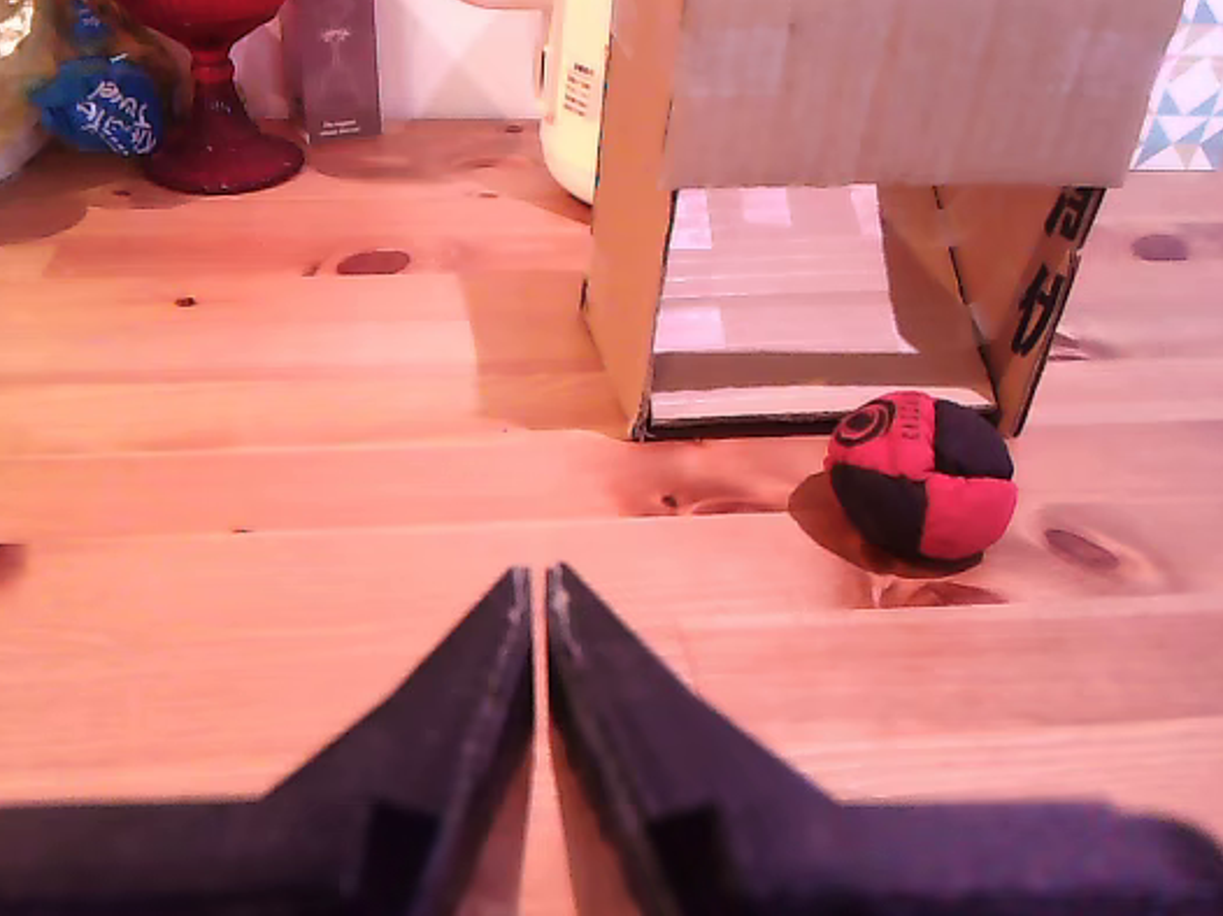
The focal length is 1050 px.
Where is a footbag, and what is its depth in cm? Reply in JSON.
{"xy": [926, 477], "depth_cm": 32.4}
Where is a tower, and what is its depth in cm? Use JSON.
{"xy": [863, 149], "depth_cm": 33.6}
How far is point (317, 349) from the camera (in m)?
0.44
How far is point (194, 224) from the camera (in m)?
0.54
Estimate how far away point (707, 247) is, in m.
0.43
